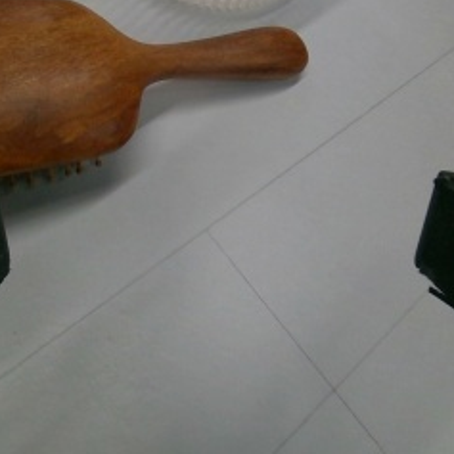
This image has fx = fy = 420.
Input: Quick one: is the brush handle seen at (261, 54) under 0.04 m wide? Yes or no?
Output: Yes.
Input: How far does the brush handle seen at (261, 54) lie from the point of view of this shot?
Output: The camera sees the brush handle seen at (261, 54) at a depth of 0.214 m.
